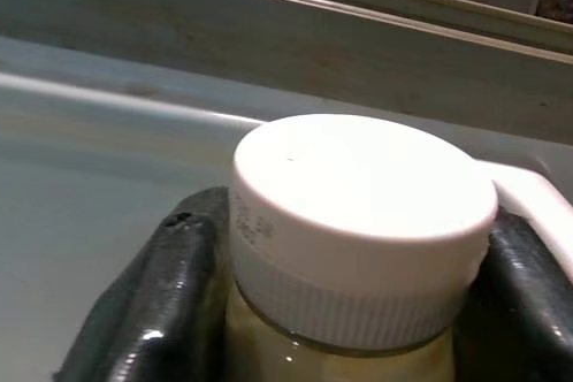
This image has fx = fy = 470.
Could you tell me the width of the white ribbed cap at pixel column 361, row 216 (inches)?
1.4 inches
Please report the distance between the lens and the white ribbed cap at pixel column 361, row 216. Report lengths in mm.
58 millimeters.
